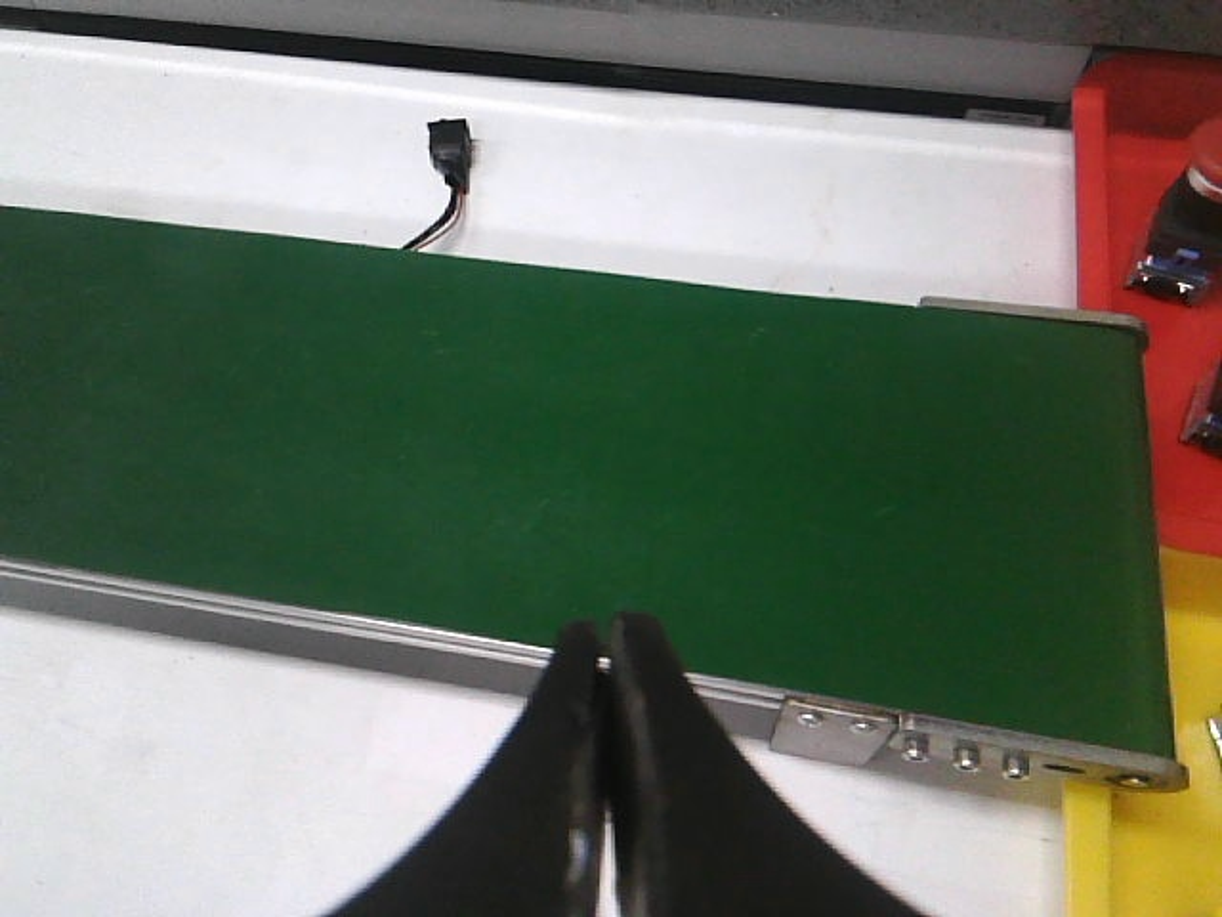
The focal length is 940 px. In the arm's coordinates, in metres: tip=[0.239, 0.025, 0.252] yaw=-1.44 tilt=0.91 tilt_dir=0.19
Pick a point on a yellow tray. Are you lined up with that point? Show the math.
Yellow tray: at (1142, 854)
Where the gripper would land if lowered straight down: (679, 876)
Gap right in the image ≈ 0.153 m
Gap up in the image ≈ 0.011 m
Image right, in the arm's axes = (cos(yaw), sin(yaw)) = (cos(-1.44), sin(-1.44)) = (0.130, -0.991)
Image up, in the arm's axes = (-sin(yaw), cos(yaw)) = (0.991, 0.130)
Move = gap right × image right + gap up × image up = 0.153 × (0.130, -0.991) + 0.011 × (0.991, 0.130) = (0.031, -0.150) m
Goal = tip + move = (0.239, 0.025) + (0.031, -0.150) = (0.270, -0.125) m
Distance to move = √(0.031² + (-0.150)²) = 0.153 m
Lined up (within 0.02 m)? 0.153 ≥ 0.02, so no
